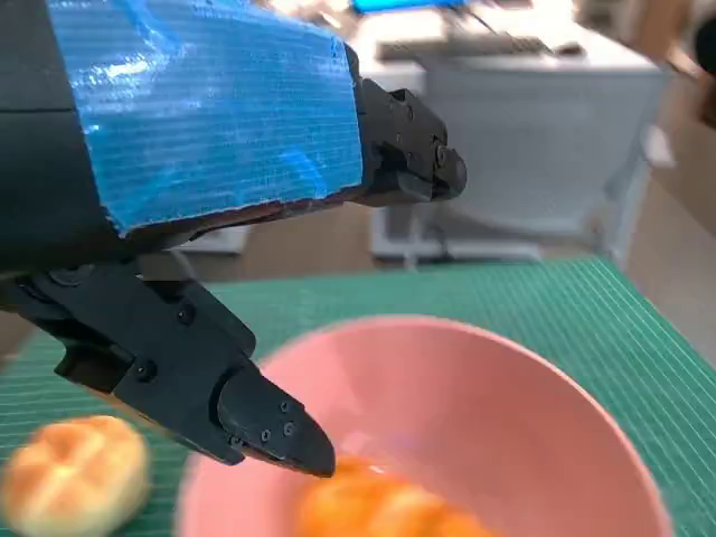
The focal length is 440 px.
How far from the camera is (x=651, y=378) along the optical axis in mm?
341

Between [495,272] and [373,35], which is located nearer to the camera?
[495,272]

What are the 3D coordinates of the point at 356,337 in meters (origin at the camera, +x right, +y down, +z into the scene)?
(0.000, 0.041, 0.270)

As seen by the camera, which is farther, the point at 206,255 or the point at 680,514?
the point at 206,255

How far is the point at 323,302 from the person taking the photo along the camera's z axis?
436mm

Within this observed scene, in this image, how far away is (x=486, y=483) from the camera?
25.5 centimetres

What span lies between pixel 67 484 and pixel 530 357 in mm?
270

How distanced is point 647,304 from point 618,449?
0.874 feet

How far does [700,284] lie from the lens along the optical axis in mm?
1408

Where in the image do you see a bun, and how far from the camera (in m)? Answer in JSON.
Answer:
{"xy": [73, 473], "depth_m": 0.250}

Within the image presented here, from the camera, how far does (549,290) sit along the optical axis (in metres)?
0.43

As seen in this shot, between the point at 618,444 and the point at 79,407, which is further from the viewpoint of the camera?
the point at 79,407

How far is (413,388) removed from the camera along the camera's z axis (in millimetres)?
278

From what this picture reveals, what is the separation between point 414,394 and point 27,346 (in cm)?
36.6

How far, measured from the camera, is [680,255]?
1.54 m

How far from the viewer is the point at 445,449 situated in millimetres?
274

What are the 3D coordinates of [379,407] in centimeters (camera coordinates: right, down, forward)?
(1.5, 8.8, 28.2)

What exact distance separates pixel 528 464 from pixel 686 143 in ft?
8.84
